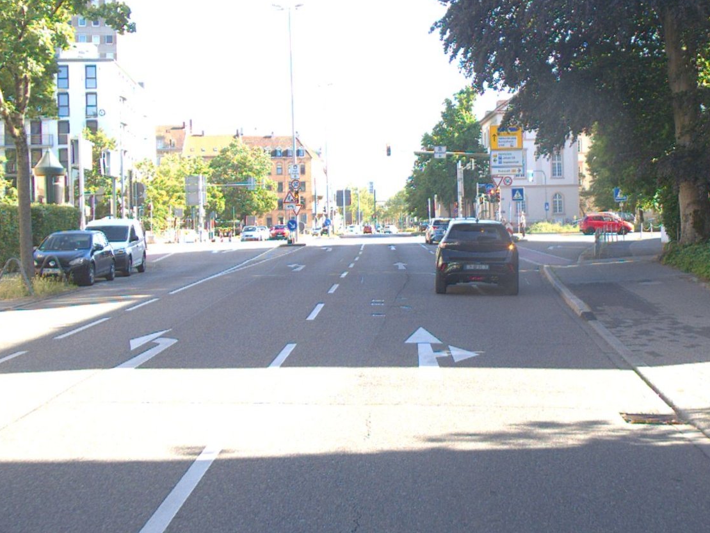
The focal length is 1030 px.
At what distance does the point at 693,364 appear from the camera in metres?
10.9

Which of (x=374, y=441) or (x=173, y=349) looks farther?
(x=173, y=349)

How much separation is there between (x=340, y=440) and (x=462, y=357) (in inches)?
180

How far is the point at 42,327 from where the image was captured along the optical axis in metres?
16.9

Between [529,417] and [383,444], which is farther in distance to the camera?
[529,417]

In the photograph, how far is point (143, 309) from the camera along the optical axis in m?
19.2

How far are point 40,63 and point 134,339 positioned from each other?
1117cm

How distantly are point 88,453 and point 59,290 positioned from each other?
19.9m

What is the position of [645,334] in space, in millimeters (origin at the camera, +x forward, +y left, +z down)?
(13711, -3889, 872)

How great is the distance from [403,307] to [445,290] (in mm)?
3116

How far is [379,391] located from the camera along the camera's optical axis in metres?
9.60

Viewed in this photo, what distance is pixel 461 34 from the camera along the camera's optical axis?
1092 inches

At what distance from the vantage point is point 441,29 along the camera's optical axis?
32.3m

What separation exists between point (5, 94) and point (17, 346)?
1220 cm

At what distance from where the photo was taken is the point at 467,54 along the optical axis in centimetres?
2887

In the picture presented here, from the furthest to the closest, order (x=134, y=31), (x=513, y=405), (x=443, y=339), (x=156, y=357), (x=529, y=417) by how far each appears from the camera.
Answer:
(x=134, y=31), (x=443, y=339), (x=156, y=357), (x=513, y=405), (x=529, y=417)

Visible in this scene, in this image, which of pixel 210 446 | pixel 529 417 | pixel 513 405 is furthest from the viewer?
pixel 513 405

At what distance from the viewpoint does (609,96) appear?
29.2 metres

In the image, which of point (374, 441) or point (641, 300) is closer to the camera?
point (374, 441)

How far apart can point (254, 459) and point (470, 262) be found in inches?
567

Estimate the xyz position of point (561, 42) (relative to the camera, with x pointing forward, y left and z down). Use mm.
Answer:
(33625, -6822, -7040)

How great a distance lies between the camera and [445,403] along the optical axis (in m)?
9.00

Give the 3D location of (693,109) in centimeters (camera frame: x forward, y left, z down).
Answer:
(2903, -970, -429)
